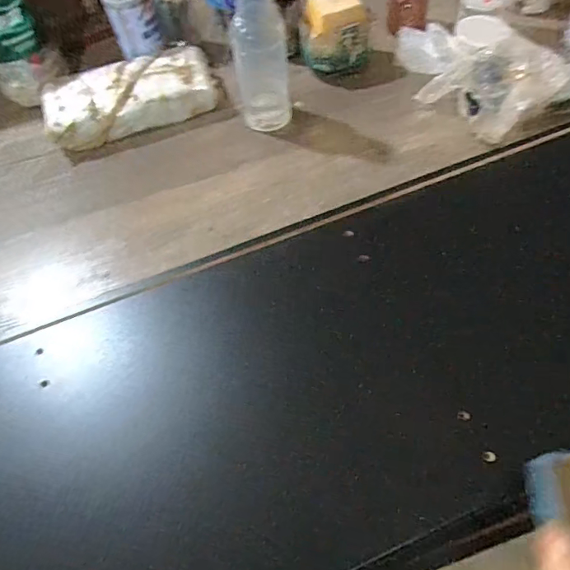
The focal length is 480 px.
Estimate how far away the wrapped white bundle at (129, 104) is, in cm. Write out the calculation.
Opposite edges: (44, 124), (212, 73)
Actual span ≈ 25.3 cm
Apparent span = sqrt((212 - 44)^2 + (124 - 73)^2) = 176 px
Distance = focal length * actual span / apparent span = 480 * 25.3 / 176 = 69.0 cm
